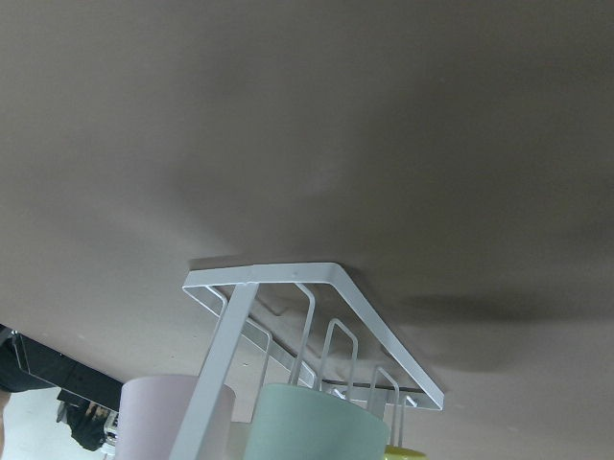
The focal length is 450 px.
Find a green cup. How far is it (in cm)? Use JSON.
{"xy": [299, 424], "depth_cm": 21.6}
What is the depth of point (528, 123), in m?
0.158
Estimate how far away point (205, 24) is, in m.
0.161
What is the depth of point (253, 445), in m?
0.227
